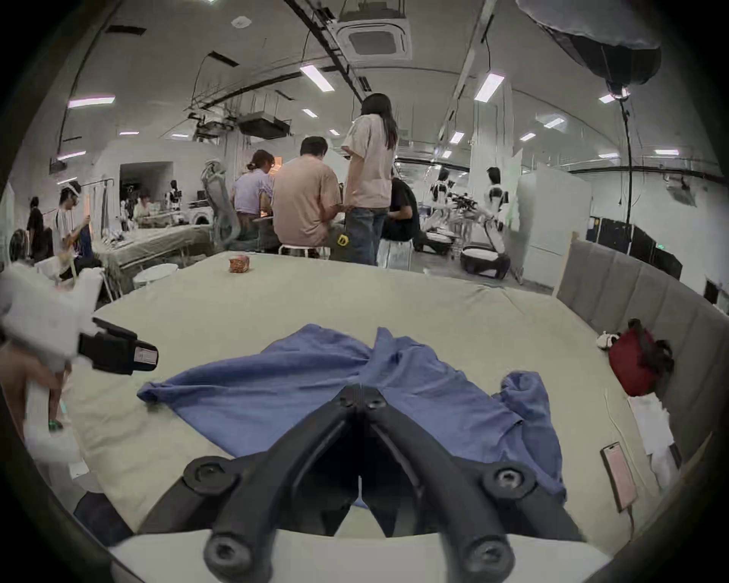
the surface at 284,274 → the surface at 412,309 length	18.3 inches
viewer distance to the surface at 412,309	23.3 inches
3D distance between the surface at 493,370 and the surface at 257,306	23.4 inches
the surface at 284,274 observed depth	29.3 inches
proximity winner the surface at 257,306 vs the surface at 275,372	The surface at 275,372
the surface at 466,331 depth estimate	19.9 inches
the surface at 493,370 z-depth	15.0 inches
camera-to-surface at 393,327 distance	20.1 inches
